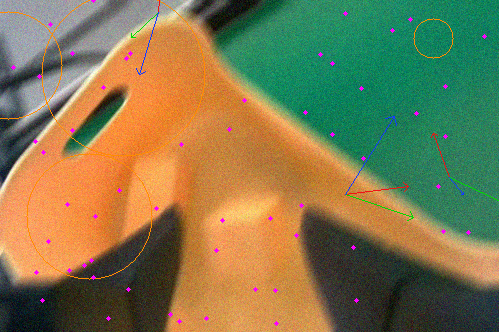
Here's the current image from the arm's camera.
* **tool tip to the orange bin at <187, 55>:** 0.093 metres
